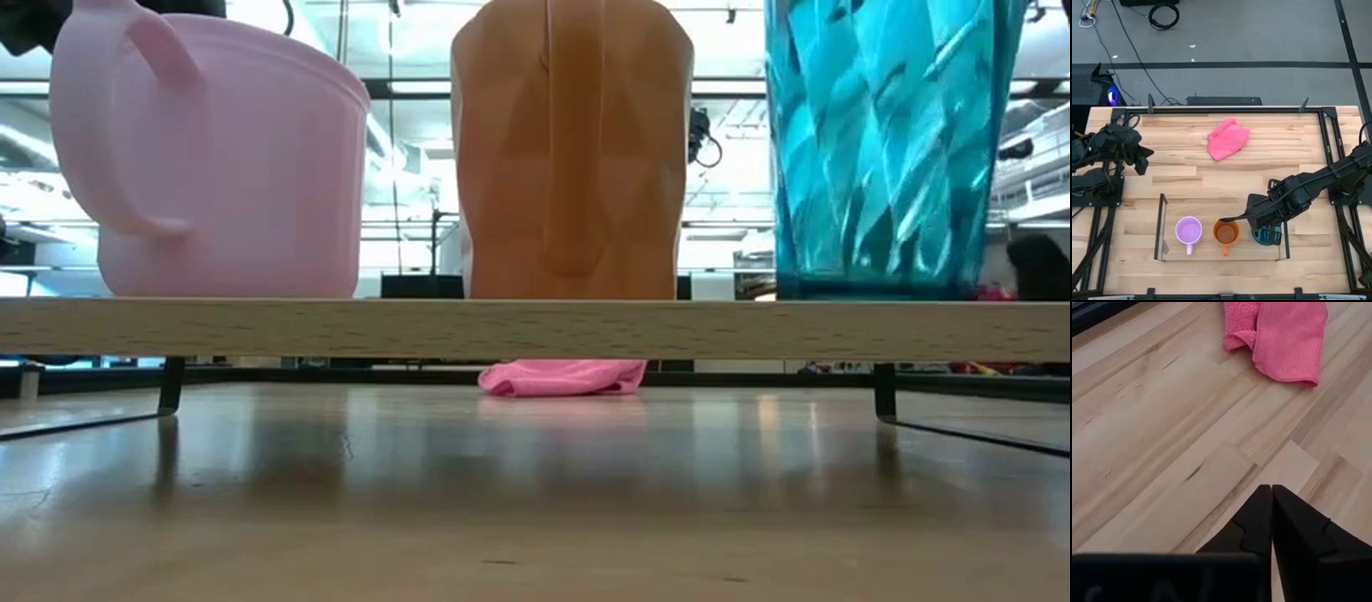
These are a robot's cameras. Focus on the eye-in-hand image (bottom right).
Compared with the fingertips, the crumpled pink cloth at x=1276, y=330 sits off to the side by 2.5 cm to the right.
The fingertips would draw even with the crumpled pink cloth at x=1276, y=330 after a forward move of 28.5 cm.
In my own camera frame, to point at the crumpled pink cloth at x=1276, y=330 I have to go up.
